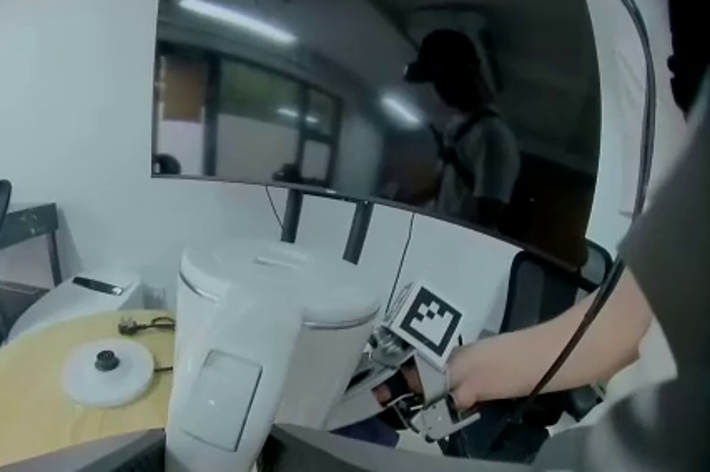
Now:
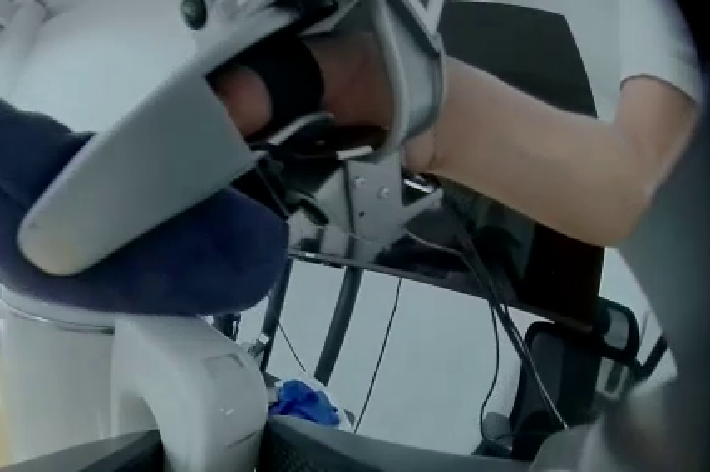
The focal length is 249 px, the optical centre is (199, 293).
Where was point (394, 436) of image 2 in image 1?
hidden
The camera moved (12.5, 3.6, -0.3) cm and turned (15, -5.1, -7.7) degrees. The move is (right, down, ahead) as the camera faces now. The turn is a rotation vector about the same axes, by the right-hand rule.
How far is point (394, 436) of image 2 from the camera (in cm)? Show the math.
Match in image 1: hidden, so can't triangulate
Estimated depth ≈ 86.2 cm
